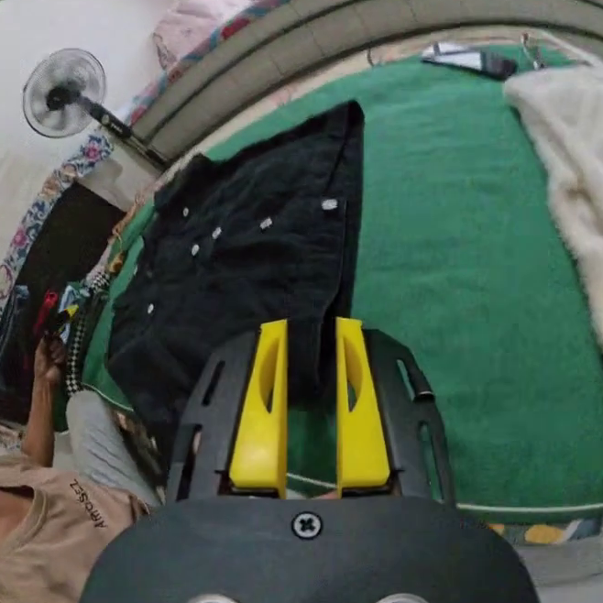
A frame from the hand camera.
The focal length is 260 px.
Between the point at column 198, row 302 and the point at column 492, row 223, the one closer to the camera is the point at column 492, row 223.
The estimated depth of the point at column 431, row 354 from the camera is 160 millimeters.
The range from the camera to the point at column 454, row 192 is 202 millimeters.
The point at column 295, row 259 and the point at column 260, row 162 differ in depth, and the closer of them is the point at column 295, row 259.
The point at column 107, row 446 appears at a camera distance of 385 millimeters.
